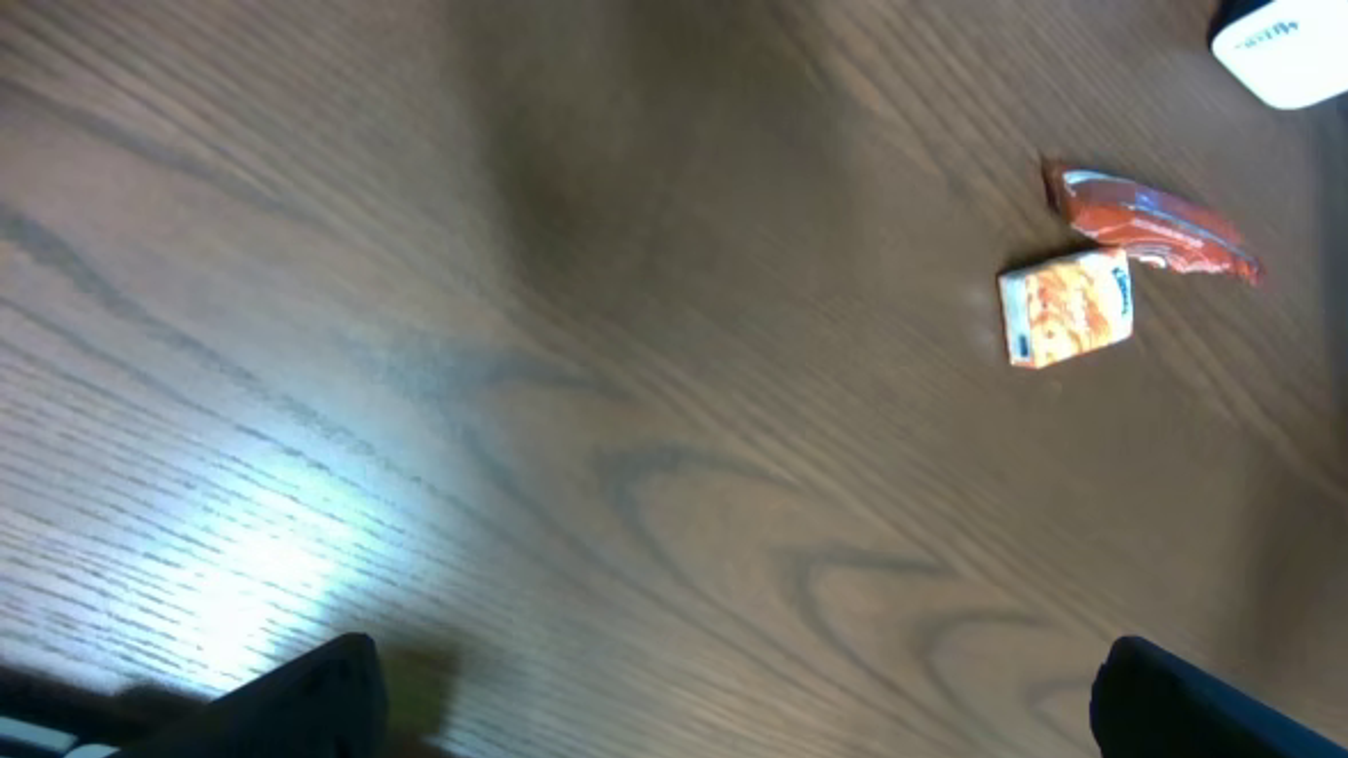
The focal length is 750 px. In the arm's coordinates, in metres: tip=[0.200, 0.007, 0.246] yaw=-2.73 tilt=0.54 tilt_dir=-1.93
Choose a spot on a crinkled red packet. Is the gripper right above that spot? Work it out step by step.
Crinkled red packet: pixel (1136, 218)
Where the gripper would land: (511, 445)
Offset right in the picture ≈ 0.344 m
Offset up in the picture ≈ 0.124 m
Picture right, in the arm's axes = (cos(yaw), sin(yaw)) = (cos(-2.73), sin(-2.73)) = (-0.916, -0.400)
Picture up, in the arm's axes = (-sin(yaw), cos(yaw)) = (0.400, -0.916)
Move = offset right × picture right + offset up × picture up = 0.344 × (-0.916, -0.400) + 0.124 × (0.400, -0.916) = (-0.266, -0.251) m
New position = tip + move = (0.200, 0.007) + (-0.266, -0.251) = (-0.066, -0.244) m
Length of the move = √((-0.266)² + (-0.251)²) = 0.366 m
Lined up (within 0.02 m)? 0.366 ≥ 0.02, so no
